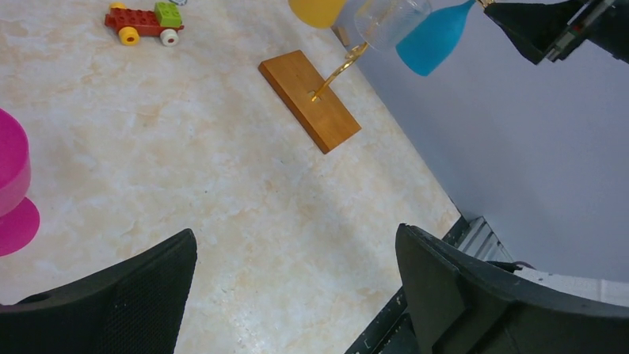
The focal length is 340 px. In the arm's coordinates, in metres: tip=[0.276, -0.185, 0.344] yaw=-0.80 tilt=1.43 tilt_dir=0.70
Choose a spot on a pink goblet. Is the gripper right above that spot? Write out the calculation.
Pink goblet: pixel (13, 230)
Going straight down, the gripper lands at: (164, 333)
Offset right in the picture ~ -0.175 m
Offset up in the picture ~ 0.087 m
Picture right, in the arm's axes = (cos(yaw), sin(yaw)) = (cos(-0.80), sin(-0.80)) = (0.697, -0.717)
Picture up, in the arm's axes = (-sin(yaw), cos(yaw)) = (0.717, 0.697)
Move = offset right * picture right + offset up * picture up = -0.175 * (0.697, -0.717) + 0.087 * (0.717, 0.697) = (-0.060, 0.186) m
New position = tip + move = (0.276, -0.185) + (-0.060, 0.186) = (0.216, 0.001) m
Distance to move = sqrt((-0.060)**2 + 0.186**2) = 0.195 m
Lined up (within 0.02 m)? 0.195 >= 0.02, so no
